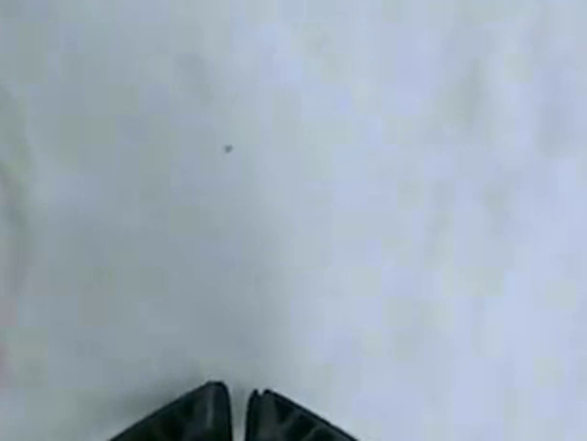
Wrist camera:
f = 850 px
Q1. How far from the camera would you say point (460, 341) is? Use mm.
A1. Approximately 119 mm

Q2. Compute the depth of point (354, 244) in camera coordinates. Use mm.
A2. Approximately 115 mm

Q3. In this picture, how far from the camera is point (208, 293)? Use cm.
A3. Approximately 11.5 cm

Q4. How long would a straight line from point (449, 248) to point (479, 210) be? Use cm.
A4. Approximately 0.6 cm

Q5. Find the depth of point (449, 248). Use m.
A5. Approximately 0.116 m

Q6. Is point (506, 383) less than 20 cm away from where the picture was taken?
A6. Yep

